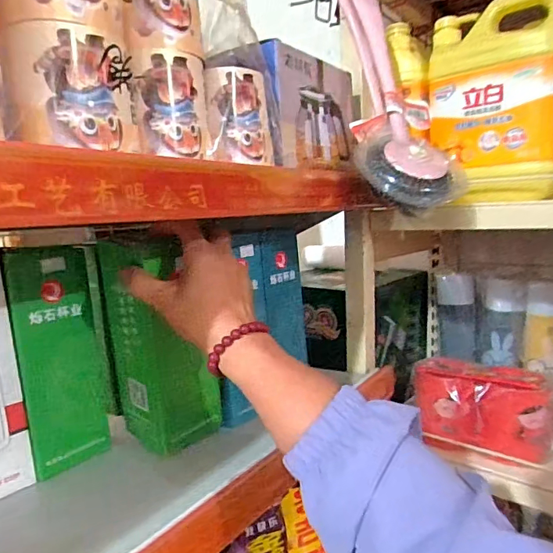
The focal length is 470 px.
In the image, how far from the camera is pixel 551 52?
0.529 metres

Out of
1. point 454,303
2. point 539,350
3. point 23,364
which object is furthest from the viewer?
point 454,303

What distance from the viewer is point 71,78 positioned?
269mm

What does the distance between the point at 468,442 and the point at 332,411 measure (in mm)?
409

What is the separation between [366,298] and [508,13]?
38.9cm

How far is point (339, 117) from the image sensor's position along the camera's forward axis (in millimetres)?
545

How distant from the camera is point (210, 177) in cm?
32.8

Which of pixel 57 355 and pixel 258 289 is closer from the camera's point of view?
pixel 57 355

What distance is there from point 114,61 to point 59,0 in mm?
40

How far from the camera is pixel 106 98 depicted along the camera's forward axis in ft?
0.930

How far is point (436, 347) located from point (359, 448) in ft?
2.270

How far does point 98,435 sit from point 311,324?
38.8 cm

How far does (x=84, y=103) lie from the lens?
0.899 feet

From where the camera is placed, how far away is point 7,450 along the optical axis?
0.404 meters

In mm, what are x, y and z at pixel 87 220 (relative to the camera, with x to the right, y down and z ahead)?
(-100, -29, 247)

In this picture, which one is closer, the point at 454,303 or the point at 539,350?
the point at 539,350

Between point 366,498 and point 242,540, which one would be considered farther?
point 242,540

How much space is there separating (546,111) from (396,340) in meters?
0.443

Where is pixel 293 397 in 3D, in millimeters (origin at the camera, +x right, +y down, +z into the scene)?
(12, 85, 325)

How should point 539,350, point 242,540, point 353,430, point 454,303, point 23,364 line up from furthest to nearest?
point 454,303, point 539,350, point 242,540, point 23,364, point 353,430

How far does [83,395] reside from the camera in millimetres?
453

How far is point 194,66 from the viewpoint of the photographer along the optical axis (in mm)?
338

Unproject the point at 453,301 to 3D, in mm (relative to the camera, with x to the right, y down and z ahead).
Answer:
(333, 47, 867)
